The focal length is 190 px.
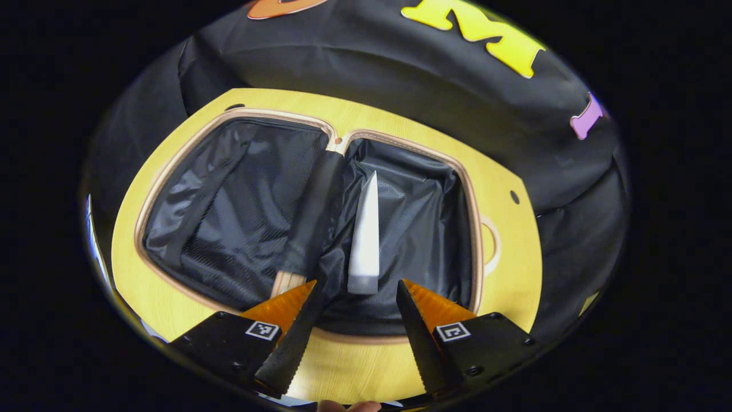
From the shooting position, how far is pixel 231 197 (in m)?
0.176

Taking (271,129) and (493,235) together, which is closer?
(271,129)

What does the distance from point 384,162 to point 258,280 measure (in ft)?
0.888

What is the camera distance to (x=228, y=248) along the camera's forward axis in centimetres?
15.4

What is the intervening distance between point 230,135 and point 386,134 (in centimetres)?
25.0

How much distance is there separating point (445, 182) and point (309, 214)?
0.252 meters

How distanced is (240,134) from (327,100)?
269 millimetres

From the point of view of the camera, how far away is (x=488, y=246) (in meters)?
0.310

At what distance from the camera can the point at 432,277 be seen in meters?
0.240

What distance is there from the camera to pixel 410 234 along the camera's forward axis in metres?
0.266

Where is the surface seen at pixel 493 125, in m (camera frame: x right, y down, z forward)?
(0.353, -0.260, 0.357)

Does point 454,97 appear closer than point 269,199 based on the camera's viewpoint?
No

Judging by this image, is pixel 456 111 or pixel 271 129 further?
pixel 456 111

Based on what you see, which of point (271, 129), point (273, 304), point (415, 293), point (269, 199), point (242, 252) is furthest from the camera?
point (271, 129)

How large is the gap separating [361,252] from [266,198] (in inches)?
5.26

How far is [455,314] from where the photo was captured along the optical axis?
0.083 metres

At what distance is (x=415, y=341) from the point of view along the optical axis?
0.079m

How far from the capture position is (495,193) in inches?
15.82

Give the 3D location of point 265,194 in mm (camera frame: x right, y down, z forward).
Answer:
(-118, -18, 191)

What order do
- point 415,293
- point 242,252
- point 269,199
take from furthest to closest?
point 269,199 > point 242,252 > point 415,293

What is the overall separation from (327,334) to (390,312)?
93 mm

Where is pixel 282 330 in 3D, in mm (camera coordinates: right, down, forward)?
(-44, 73, 67)

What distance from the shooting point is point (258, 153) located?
0.208 m
